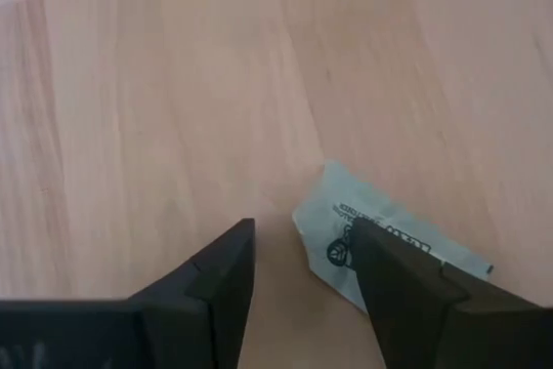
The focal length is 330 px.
The light green packet seen at 374,204: left or right of the hand? Use a full sentence.
The light green packet seen at 374,204 is positioned to the gripper's right.

What distance is the light green packet seen at 374,204 from the camera at? Use a full sentence.
From the lens, the light green packet seen at 374,204 is about 4.0 inches away.

The light green packet seen at 374,204 - up or down from the gripper axis in the wrist image? Use a full sentence.
The gripper, to aim squarely at the light green packet seen at 374,204, must move in the image up.

